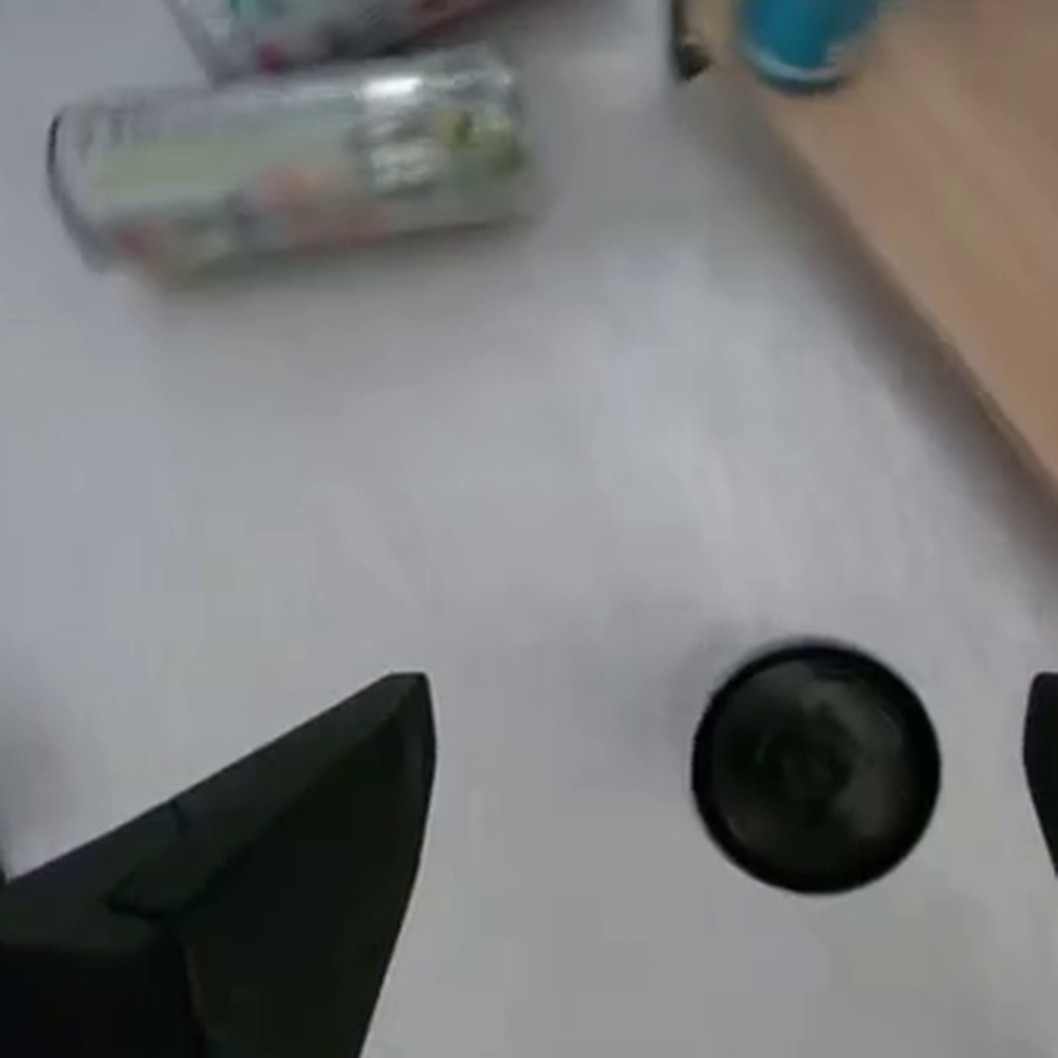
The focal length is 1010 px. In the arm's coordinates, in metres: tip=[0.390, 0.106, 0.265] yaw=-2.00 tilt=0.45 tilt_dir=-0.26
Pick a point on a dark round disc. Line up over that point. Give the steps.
Dark round disc: at (816, 739)
Going straight down, the gripper lands at: (737, 679)
Gap right in the image: about 0.018 m
Gap up in the image: about -0.013 m
Image right, in the arm's axes = (cos(yaw), sin(yaw)) = (cos(-2.00), sin(-2.00)) = (-0.416, -0.909)
Image up, in the arm's axes = (-sin(yaw), cos(yaw)) = (0.909, -0.416)
Move = gap right * image right + gap up * image up = 0.018 * (-0.416, -0.909) + (-0.013) * (0.909, -0.416) = (-0.019, -0.011) m
Goal = tip + move = (0.390, 0.106) + (-0.019, -0.011) = (0.371, 0.095) m
Distance to move = sqrt((-0.019)^2 + (-0.011)^2) = 0.022 m
Already lined up (within 0.02 m)? 0.022 >= 0.02, so no
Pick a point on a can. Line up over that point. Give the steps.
Can: at (816, 51)
Going straight down, the gripper lands at: (737, 679)
Gap right in the image: about 0.026 m
Gap up in the image: about 0.193 m
Image right, in the arm's axes = (cos(yaw), sin(yaw)) = (cos(-2.00), sin(-2.00)) = (-0.416, -0.909)
Image up, in the arm's axes = (-sin(yaw), cos(yaw)) = (0.909, -0.416)
Move = gap right * image right + gap up * image up = 0.026 * (-0.416, -0.909) + 0.193 * (0.909, -0.416) = (0.165, -0.104) m
Goal = tip + move = (0.390, 0.106) + (0.165, -0.104) = (0.555, 0.002) m
Distance to move = sqrt(0.165^2 + (-0.104)^2) = 0.195 m
Already lined up (within 0.02 m)? 0.195 >= 0.02, so no
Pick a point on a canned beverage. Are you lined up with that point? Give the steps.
Canned beverage: at (374, 150)
Going straight down, the gripper lands at: (737, 679)
Gap right in the image: about -0.120 m
Gap up in the image: about 0.172 m
Image right, in the arm's axes = (cos(yaw), sin(yaw)) = (cos(-2.00), sin(-2.00)) = (-0.416, -0.909)
Image up, in the arm's axes = (-sin(yaw), cos(yaw)) = (0.909, -0.416)
Move = gap right * image right + gap up * image up = -0.120 * (-0.416, -0.909) + 0.172 * (0.909, -0.416) = (0.206, 0.038) m
Goal = tip + move = (0.390, 0.106) + (0.206, 0.038) = (0.596, 0.144) m
Distance to move = sqrt(0.206^2 + 0.038^2) = 0.209 m
Lined up (within 0.02 m)? 0.209 >= 0.02, so no
